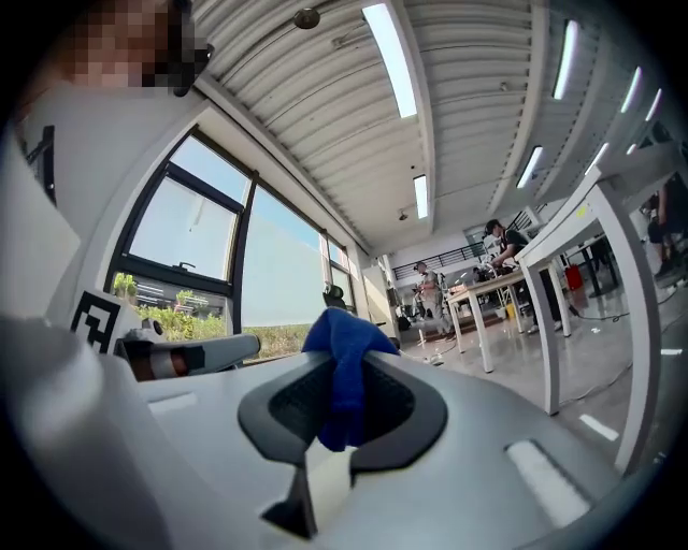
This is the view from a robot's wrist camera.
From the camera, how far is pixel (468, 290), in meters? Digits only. 1.16
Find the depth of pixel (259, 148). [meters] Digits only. 1.49
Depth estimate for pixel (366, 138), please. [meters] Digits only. 1.82
